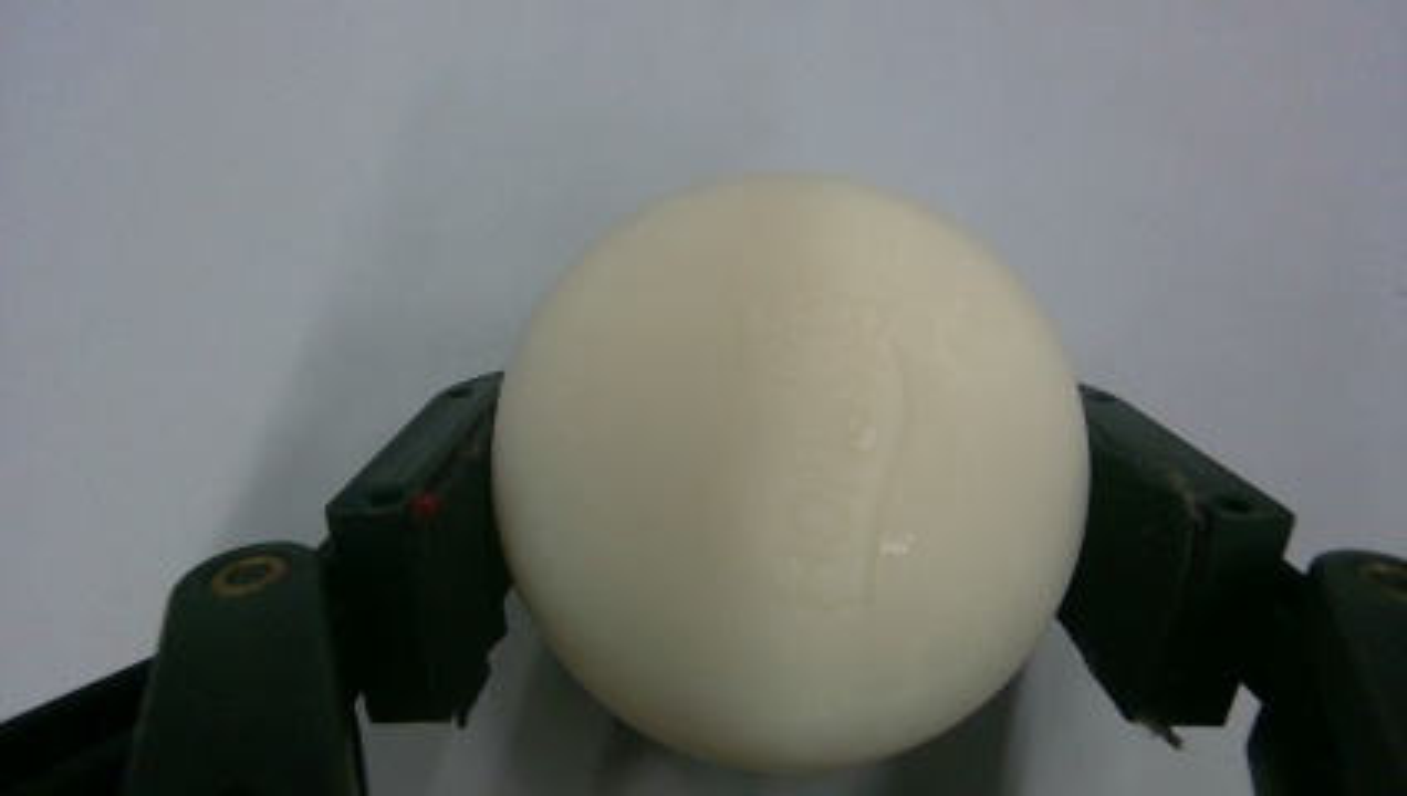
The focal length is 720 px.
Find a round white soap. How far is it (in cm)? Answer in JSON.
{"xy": [794, 456], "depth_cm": 6.6}
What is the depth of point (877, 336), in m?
0.069
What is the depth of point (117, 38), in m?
0.137
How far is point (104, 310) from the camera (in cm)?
12.1
